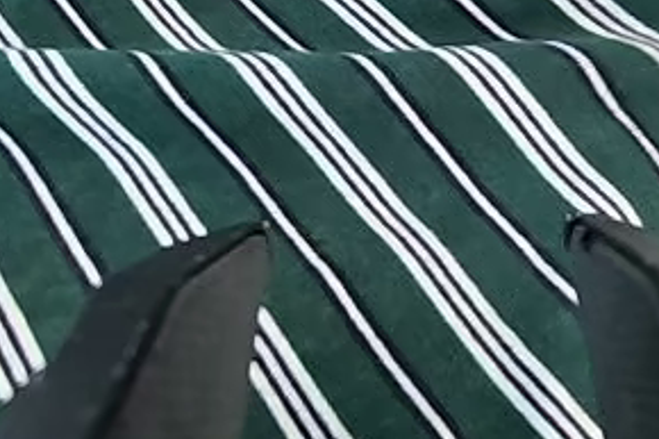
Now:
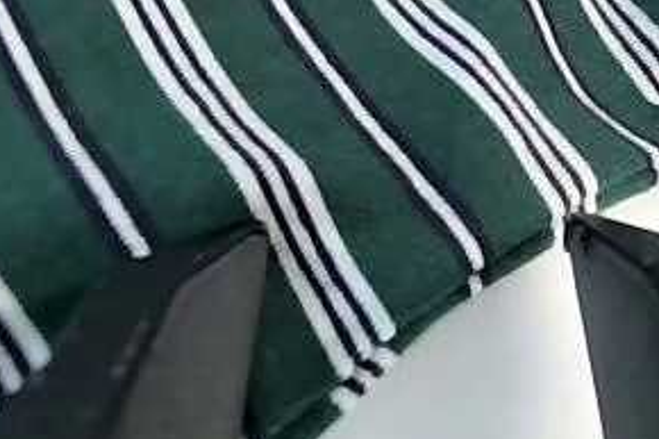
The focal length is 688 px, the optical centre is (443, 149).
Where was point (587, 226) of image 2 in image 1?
on the gripper
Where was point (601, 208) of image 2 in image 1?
out of view
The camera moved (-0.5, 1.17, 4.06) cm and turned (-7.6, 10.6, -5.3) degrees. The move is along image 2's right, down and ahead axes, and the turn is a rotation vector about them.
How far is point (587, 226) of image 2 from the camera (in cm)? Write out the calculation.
In image 1: it moves with the camera, so can't triangulate
Depth by eye ≈ 9.3 cm
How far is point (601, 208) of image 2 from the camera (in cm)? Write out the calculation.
In image 1: out of view, so can't triangulate
Depth by eye ≈ 12.1 cm
